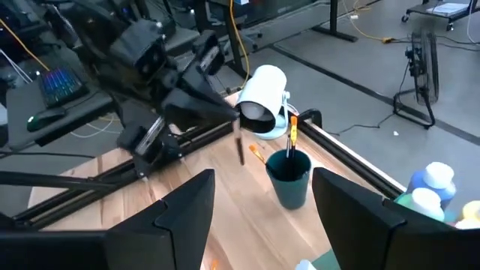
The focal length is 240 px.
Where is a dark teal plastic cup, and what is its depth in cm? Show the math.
Pixel: (297, 168)
Edges: (288, 160), (288, 208)
Apparent size = 208 - 160 = 48 px
Actual size ≈ 9.8 cm
Depth = focal length * actual size / apparent size = 240 * 9.8 / 48 = 49.0 cm
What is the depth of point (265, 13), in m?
3.740
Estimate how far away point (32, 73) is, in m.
2.685
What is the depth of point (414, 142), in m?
1.596
